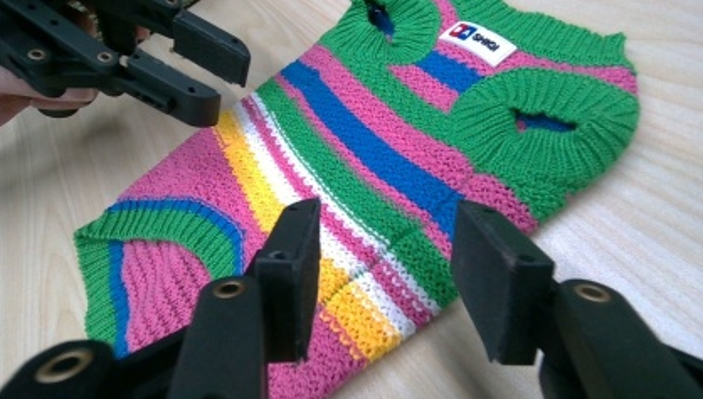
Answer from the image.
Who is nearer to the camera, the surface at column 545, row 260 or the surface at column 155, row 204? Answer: The surface at column 545, row 260.
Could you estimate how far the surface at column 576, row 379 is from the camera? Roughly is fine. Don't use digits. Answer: Six centimetres.
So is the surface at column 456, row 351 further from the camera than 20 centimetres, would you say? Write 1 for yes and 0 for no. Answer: 0
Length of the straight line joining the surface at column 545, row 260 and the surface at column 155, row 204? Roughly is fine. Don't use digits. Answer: Nineteen centimetres.
